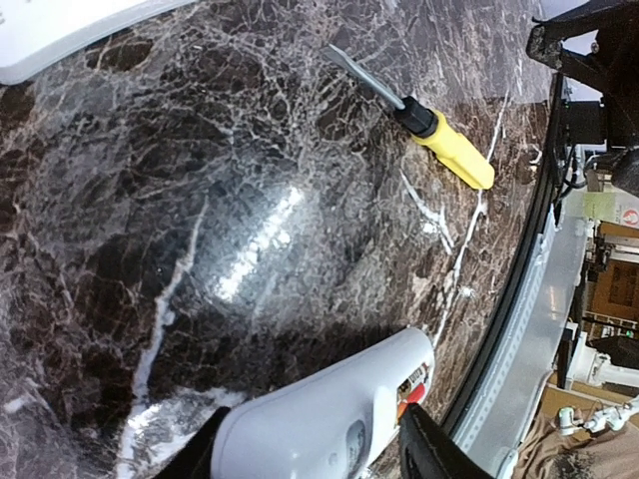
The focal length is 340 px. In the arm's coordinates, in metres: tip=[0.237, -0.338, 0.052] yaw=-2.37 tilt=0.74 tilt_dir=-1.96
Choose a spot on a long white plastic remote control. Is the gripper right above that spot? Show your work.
Long white plastic remote control: pixel (50, 27)
Spot straight below the gripper: (319, 422)
Gap right in the image ~ -0.064 m
Gap up in the image ~ 0.117 m
Image right, in the arm's axes = (cos(yaw), sin(yaw)) = (cos(-2.37), sin(-2.37)) = (-0.717, -0.697)
Image up, in the arm's axes = (-sin(yaw), cos(yaw)) = (0.697, -0.717)
Move = gap right * image right + gap up * image up = -0.064 * (-0.717, -0.697) + 0.117 * (0.697, -0.717) = (0.127, -0.039) m
Target = tip + move = (0.237, -0.338) + (0.127, -0.039) = (0.364, -0.377) m
Length of the move = sqrt(0.127**2 + (-0.039)**2) = 0.133 m
Lined up (within 0.02 m)? 0.133 >= 0.02, so no
